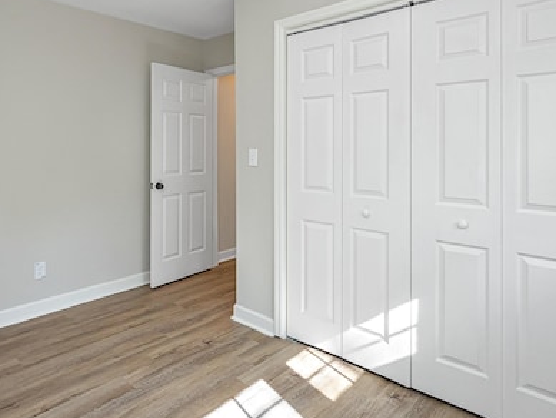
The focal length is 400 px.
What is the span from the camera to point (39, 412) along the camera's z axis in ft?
6.34

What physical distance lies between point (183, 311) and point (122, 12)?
261 cm

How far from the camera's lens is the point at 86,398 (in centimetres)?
207

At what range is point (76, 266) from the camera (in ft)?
10.7

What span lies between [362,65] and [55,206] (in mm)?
2567

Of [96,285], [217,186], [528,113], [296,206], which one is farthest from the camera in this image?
[217,186]

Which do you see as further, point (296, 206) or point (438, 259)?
point (296, 206)

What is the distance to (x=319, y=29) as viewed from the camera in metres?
2.52

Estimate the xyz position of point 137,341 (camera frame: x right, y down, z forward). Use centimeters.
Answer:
(-98, 91, 271)

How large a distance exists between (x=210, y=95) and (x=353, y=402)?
125 inches

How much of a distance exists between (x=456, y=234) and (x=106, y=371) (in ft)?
6.87

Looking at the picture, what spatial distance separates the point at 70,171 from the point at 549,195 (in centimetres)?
317

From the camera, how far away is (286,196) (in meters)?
2.79

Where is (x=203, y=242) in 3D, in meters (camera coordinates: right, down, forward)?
(-0.83, 0.36, 4.29)

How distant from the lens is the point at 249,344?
2.78 meters

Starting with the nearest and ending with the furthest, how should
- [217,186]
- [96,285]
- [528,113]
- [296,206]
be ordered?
[528,113], [296,206], [96,285], [217,186]

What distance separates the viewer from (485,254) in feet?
6.94

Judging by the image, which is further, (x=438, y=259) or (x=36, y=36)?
(x=36, y=36)

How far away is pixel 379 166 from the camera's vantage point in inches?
93.7

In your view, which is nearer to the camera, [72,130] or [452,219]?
[452,219]

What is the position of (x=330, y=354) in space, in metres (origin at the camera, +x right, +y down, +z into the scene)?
(0.31, 0.91, 2.70)

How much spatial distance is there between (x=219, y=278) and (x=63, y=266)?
5.09 feet

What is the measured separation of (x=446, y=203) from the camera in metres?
2.20
